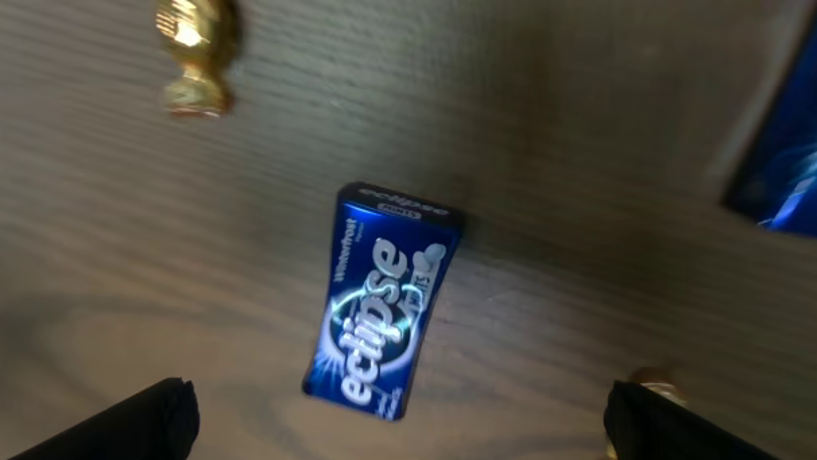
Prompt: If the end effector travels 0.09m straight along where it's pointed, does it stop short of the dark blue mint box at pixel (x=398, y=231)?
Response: nope

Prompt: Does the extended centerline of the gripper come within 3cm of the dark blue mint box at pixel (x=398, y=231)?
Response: yep

